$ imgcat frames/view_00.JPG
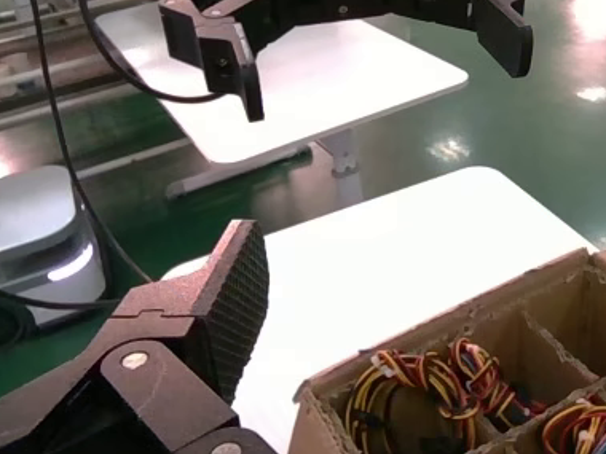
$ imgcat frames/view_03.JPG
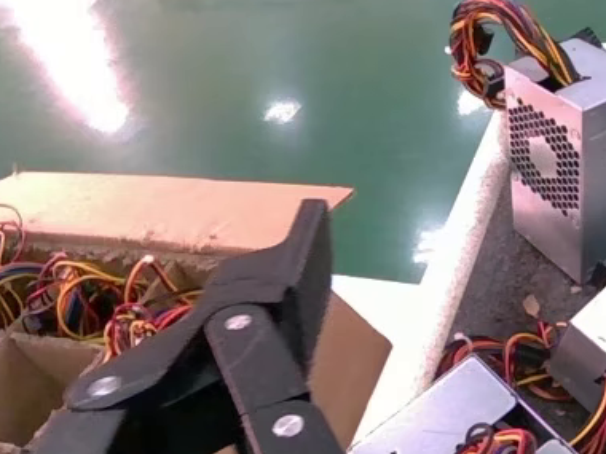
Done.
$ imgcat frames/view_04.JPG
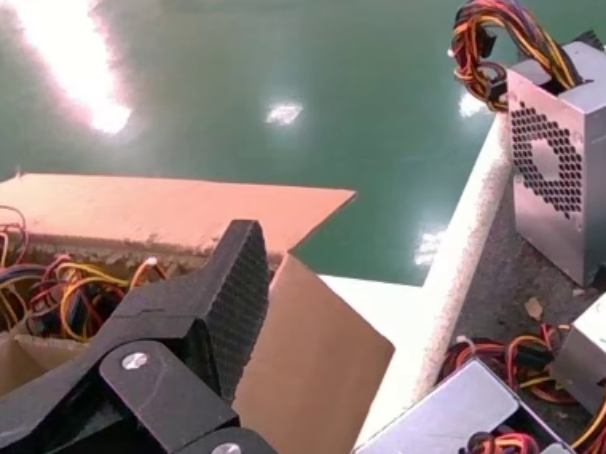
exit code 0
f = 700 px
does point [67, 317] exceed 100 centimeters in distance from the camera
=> No
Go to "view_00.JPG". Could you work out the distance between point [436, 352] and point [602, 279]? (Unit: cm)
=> 15.7 centimeters
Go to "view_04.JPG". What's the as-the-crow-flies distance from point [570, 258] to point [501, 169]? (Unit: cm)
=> 10.9 centimeters
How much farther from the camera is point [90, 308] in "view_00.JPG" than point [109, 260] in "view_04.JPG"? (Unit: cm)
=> 126.9 centimeters
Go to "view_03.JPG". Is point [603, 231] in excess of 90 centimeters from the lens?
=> No
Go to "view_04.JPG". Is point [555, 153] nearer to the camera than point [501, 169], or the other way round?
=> Point [555, 153]
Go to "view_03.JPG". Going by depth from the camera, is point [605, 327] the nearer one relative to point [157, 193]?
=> Yes
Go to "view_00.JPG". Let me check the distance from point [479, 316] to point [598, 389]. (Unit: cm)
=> 10.5 centimeters
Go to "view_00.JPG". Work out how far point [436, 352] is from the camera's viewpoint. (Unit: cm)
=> 49.0 centimeters
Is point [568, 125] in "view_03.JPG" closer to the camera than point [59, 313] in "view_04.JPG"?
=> Yes
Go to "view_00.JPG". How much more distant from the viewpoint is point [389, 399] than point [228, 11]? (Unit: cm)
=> 20.5 centimeters
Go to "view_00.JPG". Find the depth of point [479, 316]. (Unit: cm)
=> 51.2 centimeters
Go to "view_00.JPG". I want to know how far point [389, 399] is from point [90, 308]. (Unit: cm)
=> 148.8 centimeters
